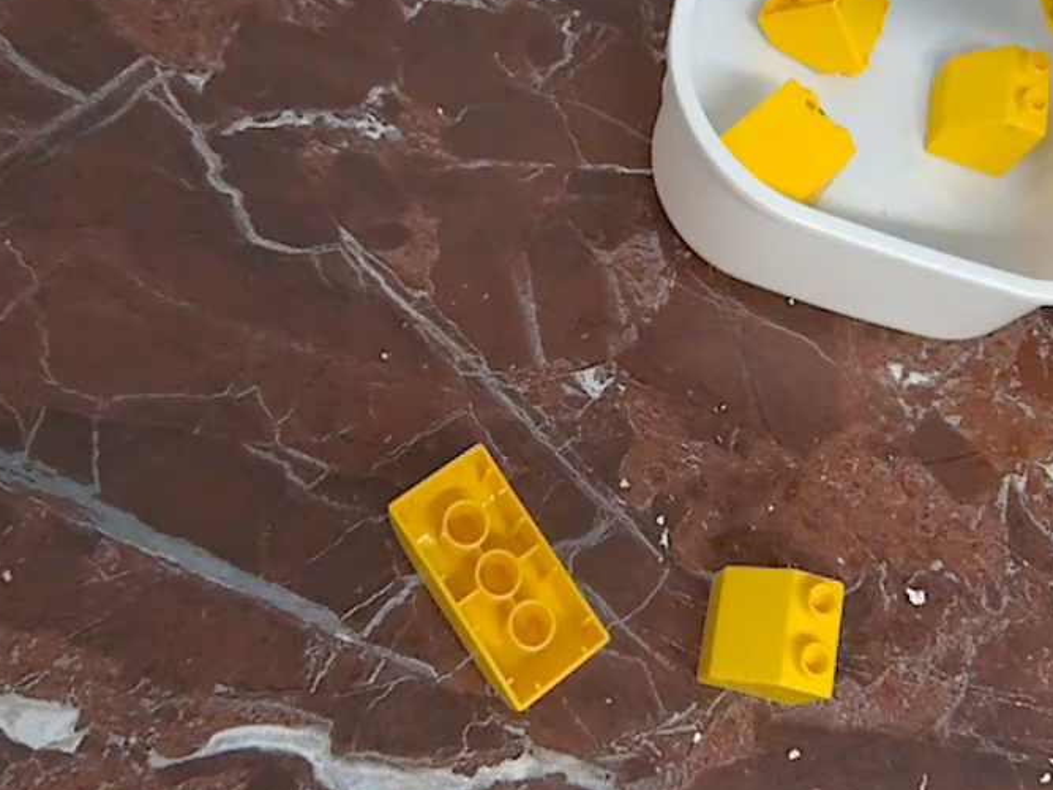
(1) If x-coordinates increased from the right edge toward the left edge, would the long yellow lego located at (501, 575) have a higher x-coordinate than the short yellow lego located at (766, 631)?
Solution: Yes.
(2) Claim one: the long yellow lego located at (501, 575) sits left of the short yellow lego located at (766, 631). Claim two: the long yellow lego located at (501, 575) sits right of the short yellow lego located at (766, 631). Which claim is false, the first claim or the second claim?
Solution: The second claim.
